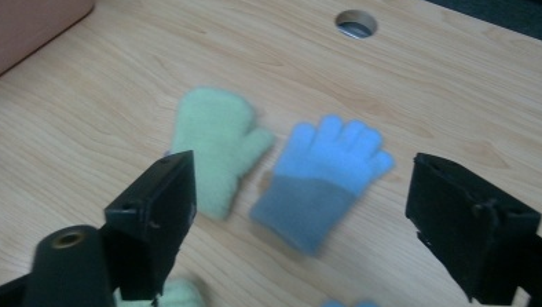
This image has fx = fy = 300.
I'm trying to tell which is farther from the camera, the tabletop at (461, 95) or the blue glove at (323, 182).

tabletop

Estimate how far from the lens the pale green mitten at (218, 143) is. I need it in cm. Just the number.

24.4

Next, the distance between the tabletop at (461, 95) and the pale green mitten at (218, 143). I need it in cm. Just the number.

24.6

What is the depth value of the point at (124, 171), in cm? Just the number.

25.5

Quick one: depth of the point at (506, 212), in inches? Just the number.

2.5

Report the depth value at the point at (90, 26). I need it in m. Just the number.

0.339

